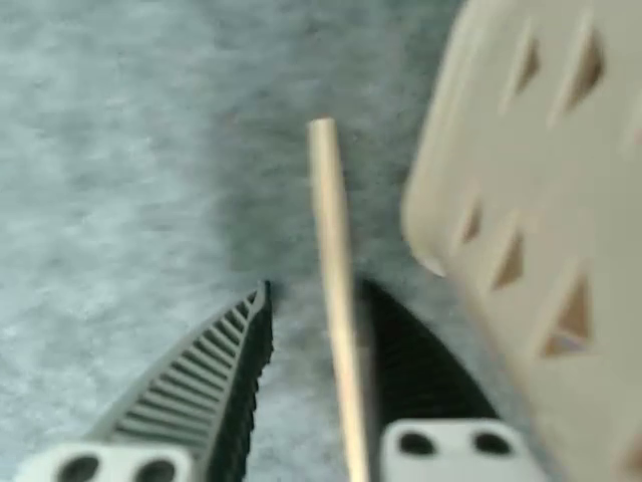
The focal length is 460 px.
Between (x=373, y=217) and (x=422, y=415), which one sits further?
(x=373, y=217)

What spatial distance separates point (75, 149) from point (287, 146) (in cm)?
5.0

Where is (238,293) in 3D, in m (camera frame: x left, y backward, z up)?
(0.020, -0.124, -0.016)

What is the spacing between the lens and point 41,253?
119 millimetres

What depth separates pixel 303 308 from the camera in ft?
0.409

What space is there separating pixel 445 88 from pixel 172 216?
7.2 cm

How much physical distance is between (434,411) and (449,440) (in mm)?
10

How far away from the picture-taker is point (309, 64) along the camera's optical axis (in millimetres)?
102

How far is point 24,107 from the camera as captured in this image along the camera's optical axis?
0.342ft

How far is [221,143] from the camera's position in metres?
0.108

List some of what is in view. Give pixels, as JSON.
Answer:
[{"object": "basket", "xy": [532, 201]}]

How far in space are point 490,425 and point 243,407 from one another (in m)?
0.046

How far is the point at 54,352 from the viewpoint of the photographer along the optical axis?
13.3 centimetres

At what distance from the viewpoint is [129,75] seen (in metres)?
0.102

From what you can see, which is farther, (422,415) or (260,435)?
(260,435)

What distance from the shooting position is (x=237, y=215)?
0.379ft

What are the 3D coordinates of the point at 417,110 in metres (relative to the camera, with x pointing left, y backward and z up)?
(-0.025, -0.107, 0.029)
